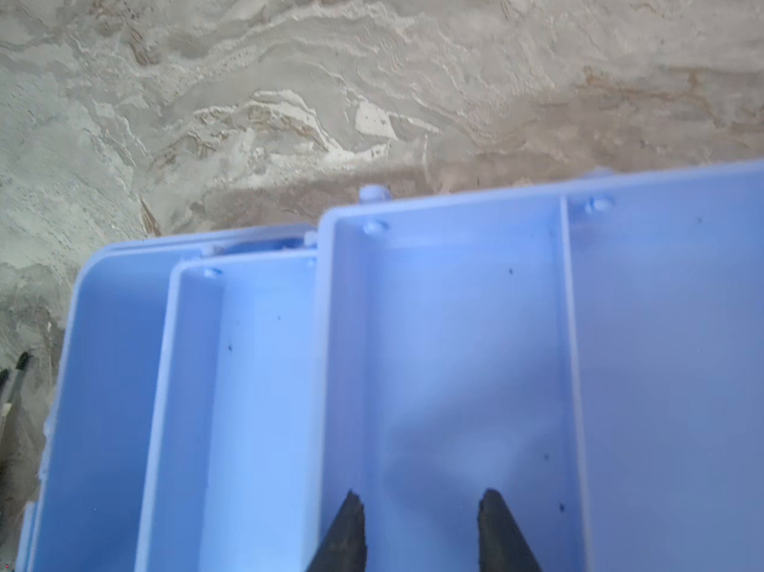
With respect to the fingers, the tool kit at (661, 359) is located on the right.
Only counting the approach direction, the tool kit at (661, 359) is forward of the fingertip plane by 2.9 centimeters.
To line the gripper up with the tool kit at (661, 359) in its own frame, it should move 7.1 centimeters to the right and 2.1 centimeters up.
